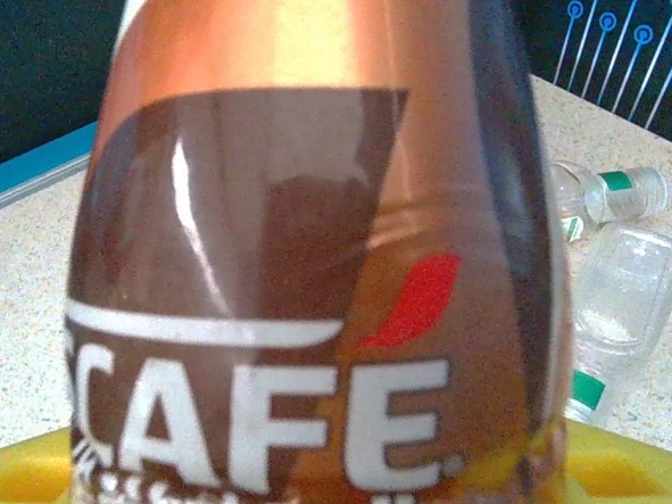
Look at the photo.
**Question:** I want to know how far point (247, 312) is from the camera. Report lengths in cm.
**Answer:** It's 4.8 cm away.

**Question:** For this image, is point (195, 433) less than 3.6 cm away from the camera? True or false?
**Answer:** false

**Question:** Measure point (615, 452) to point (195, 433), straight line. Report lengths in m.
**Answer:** It comes to 0.058 m.

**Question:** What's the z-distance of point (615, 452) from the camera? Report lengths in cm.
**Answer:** Depth: 7.4 cm.

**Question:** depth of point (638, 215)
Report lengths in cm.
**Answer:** Roughly 43.1 cm from the viewpoint.

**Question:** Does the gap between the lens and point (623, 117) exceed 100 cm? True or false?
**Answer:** false

